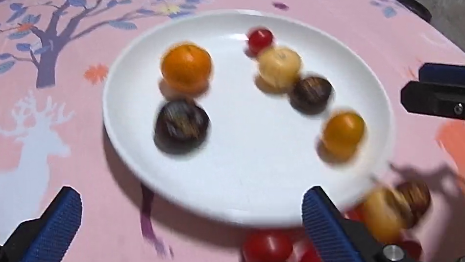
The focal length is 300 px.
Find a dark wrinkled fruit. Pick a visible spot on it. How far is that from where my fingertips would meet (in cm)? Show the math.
Where the fingertips would meet: at (190, 189), depth: about 13.1 cm
Dark wrinkled fruit: at (183, 122), depth: about 22.9 cm
Ahead = object depth - fingertip depth = 22.9 - 13.1 = 9.8 cm
Right of the fingertips: about -0.5 cm
Down from the fingertips: about -2.6 cm
Total distance = sqrt(ahead^2 + right^2 + down^2) = sqrt(9.8^2 + (-0.5)^2 + (-2.6)^2) = 10.2 cm
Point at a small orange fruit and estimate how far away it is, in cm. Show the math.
Position in the image: (185, 67)
Edge pixels: (161, 61), (211, 73)
Size in the image = sqrt((211 - 161)^2 + (73 - 61)^2) = 51 px
Physical size: about 4.5 cm
Depth = focal length * physical size / size in the image = 300 * 4.5 / 51 = 26.5 cm
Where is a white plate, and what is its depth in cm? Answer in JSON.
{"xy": [251, 173], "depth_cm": 22.0}
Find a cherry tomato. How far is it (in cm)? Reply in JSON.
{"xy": [264, 250], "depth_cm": 16.1}
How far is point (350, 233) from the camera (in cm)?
8.0
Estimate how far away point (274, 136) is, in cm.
24.6
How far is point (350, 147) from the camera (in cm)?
20.5
